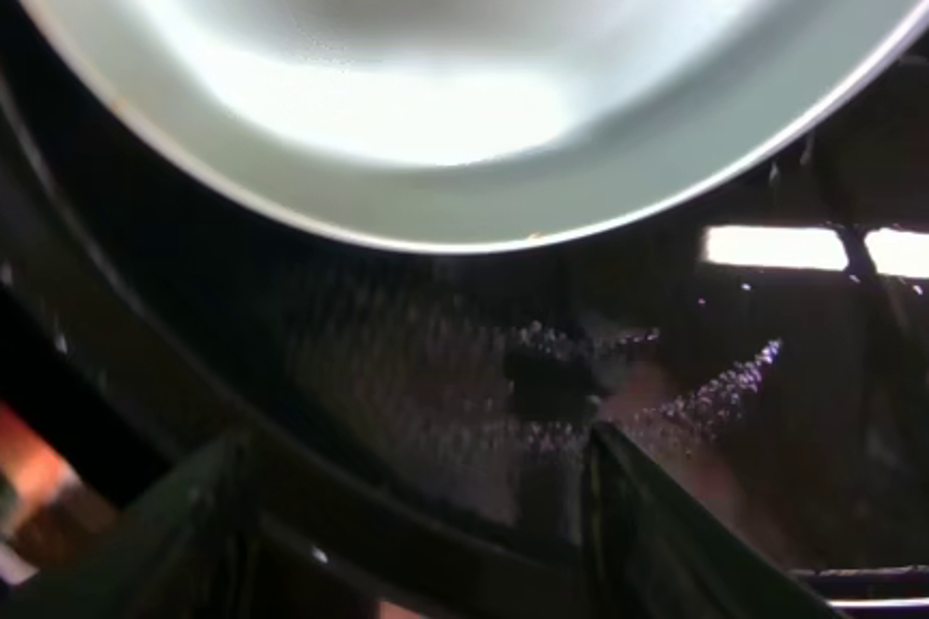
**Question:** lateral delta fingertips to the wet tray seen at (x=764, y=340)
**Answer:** 0.076 metres to the right.

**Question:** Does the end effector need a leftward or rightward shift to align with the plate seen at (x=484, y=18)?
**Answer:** Right.

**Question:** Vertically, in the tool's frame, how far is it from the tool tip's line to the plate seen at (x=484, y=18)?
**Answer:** 0.051 metres up.

